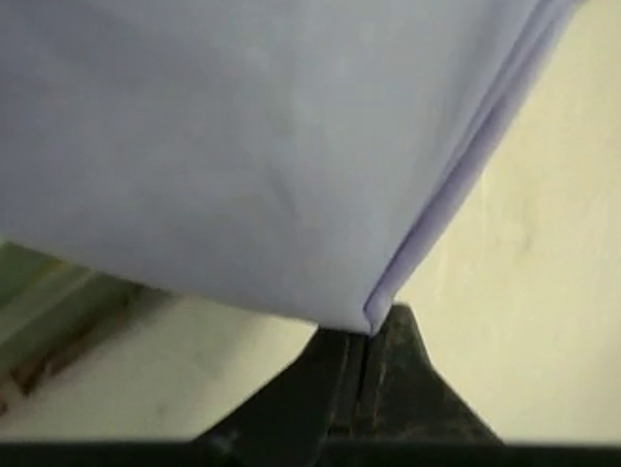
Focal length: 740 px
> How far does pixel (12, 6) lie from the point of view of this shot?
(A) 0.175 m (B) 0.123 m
(B)
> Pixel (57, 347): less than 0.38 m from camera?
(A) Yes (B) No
(A)
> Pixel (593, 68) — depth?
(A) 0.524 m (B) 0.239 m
(B)
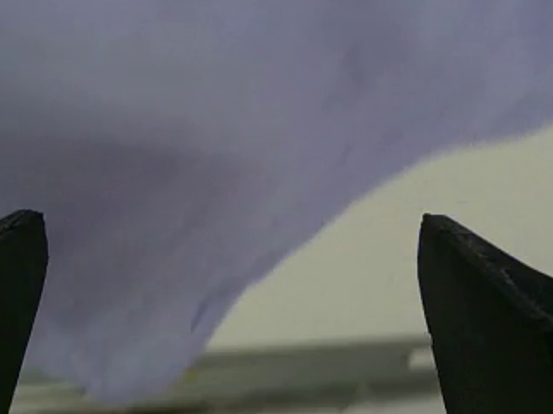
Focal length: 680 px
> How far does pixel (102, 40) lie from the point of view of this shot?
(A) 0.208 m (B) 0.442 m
(A)
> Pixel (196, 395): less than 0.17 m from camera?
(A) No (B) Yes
(A)
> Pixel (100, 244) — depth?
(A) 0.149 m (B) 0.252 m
(B)
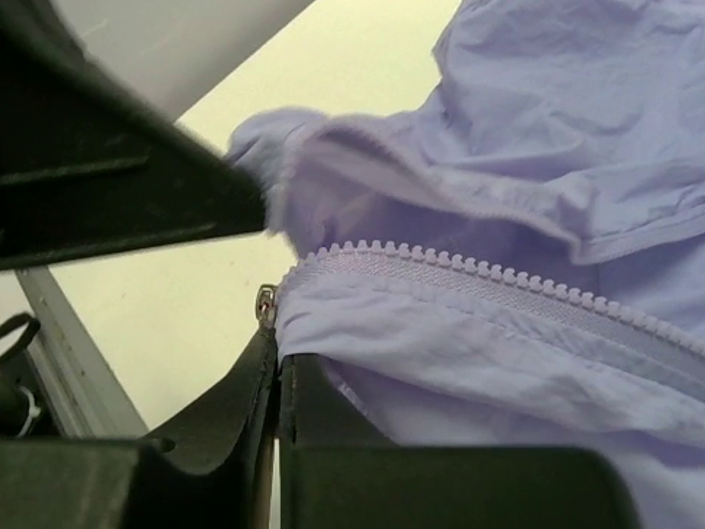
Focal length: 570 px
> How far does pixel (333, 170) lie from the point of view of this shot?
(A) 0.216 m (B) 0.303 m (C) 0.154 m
(C)
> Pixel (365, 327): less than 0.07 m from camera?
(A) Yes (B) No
(B)
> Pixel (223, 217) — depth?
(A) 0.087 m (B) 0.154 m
(B)
